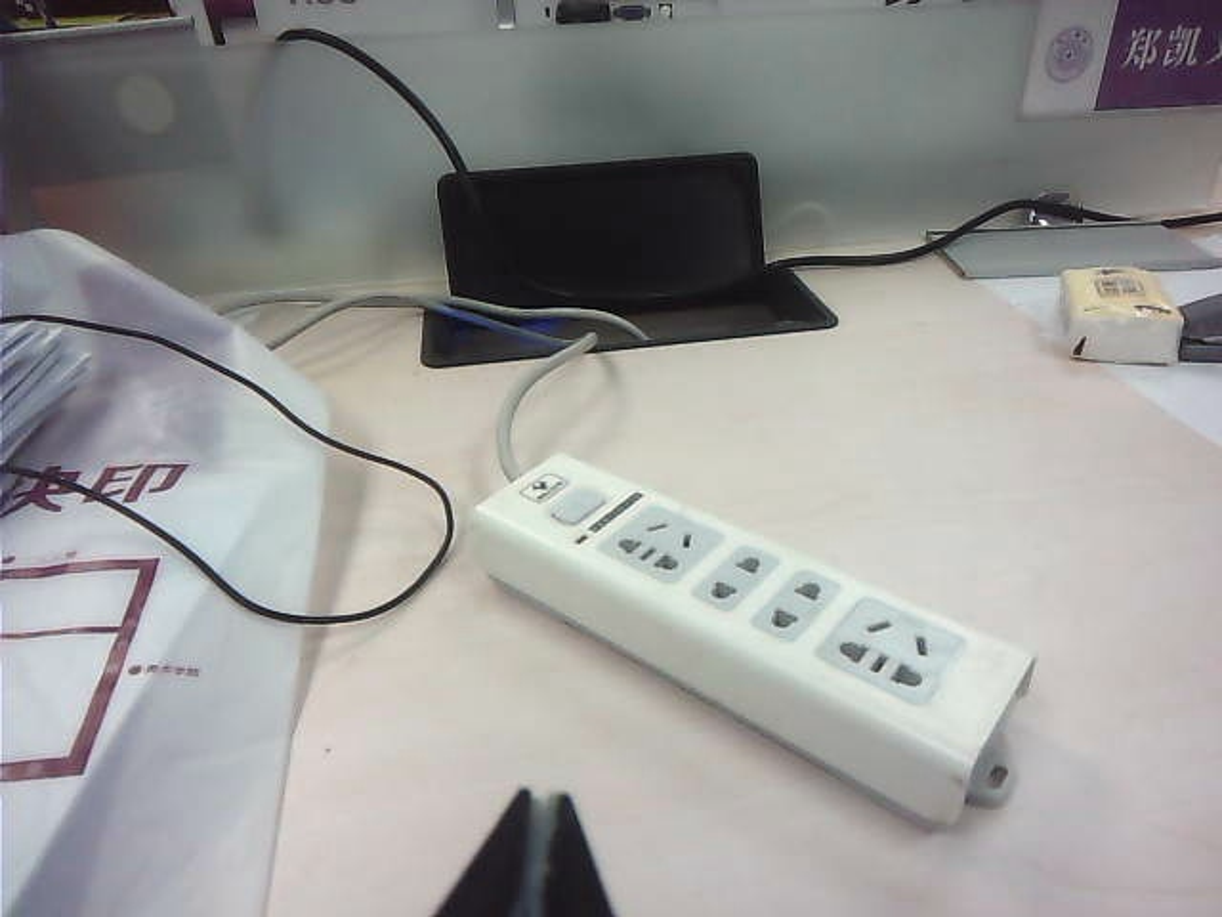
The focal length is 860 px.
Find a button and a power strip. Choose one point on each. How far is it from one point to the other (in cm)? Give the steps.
Button: at (583, 501), depth ≈ 33.3 cm
Power strip: at (863, 679), depth ≈ 25.2 cm
Gap across the image ≈ 9.8 cm
Depth gap = 33.3 − 25.2 = 8.1 cm
Total distance = √(gap across the image² + depth gap²) = √(9.8² + 8.1²) = 12.7 cm
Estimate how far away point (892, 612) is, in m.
0.275
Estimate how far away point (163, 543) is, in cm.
33.0
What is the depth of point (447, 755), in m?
0.277
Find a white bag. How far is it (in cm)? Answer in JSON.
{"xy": [146, 702], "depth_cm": 27.3}
